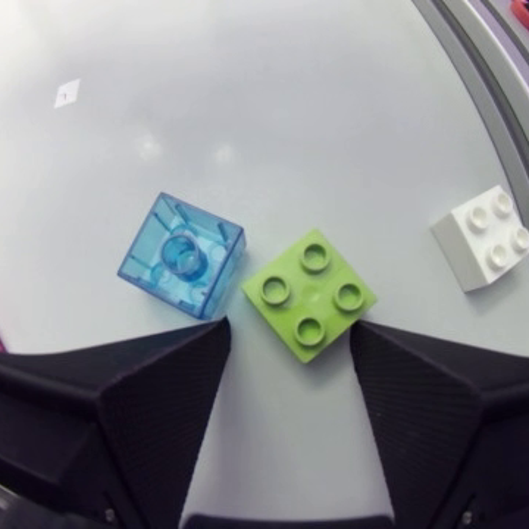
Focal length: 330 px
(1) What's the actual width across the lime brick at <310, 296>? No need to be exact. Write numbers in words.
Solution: Three centimetres
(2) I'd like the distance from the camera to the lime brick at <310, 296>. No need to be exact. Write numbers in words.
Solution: Ten centimetres
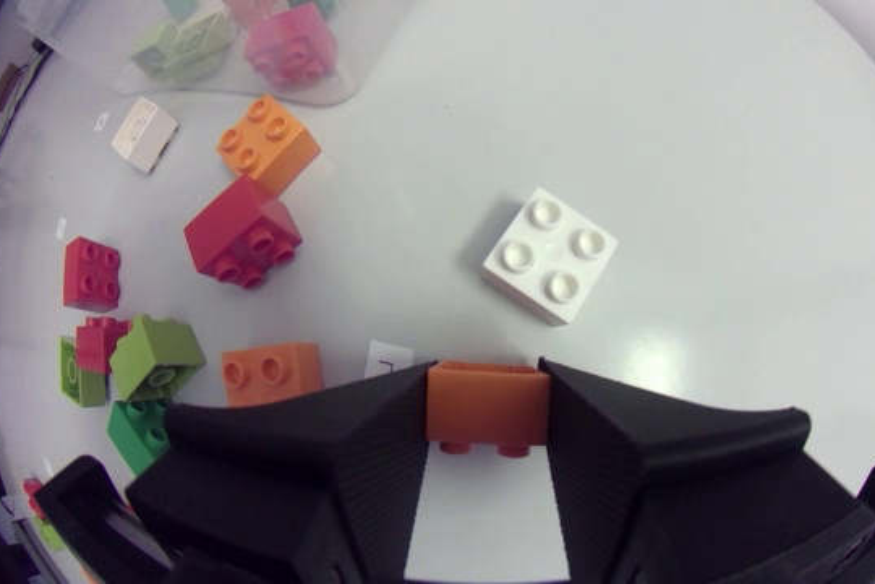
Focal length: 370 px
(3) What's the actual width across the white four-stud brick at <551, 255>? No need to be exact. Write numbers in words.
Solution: Three centimetres
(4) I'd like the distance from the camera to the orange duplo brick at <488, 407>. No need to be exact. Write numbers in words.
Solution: Eight centimetres
